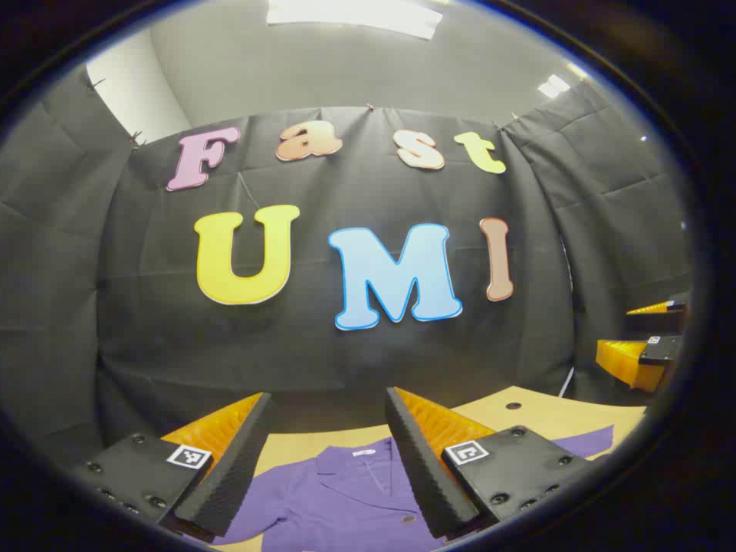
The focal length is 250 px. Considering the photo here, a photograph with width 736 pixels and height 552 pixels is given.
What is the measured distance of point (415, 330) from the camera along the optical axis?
0.739 meters

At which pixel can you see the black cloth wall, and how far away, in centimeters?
(326,352), 68.5 centimeters

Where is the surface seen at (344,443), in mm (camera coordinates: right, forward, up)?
(-42, 553, -548)

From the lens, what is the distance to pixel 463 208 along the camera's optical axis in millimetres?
833

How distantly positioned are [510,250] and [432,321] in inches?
18.28

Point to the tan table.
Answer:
[548,414]

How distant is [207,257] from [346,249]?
0.457 meters

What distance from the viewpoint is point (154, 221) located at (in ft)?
2.151

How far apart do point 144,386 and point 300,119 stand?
1.428 meters

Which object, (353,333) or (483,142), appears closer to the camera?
(353,333)

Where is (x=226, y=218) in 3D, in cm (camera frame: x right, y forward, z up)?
(-46.4, 70.0, 22.4)

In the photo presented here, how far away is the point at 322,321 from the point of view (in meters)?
0.696

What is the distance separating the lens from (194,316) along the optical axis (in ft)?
2.043

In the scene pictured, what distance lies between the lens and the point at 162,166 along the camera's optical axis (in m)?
0.713

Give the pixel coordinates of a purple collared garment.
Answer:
[341,498]

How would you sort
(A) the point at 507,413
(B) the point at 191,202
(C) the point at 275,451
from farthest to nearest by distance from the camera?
(B) the point at 191,202 > (A) the point at 507,413 > (C) the point at 275,451

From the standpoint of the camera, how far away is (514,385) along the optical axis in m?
0.808

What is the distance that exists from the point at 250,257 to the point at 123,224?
2.193 ft

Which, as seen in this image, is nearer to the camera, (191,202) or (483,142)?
(191,202)

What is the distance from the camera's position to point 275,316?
2.214 feet
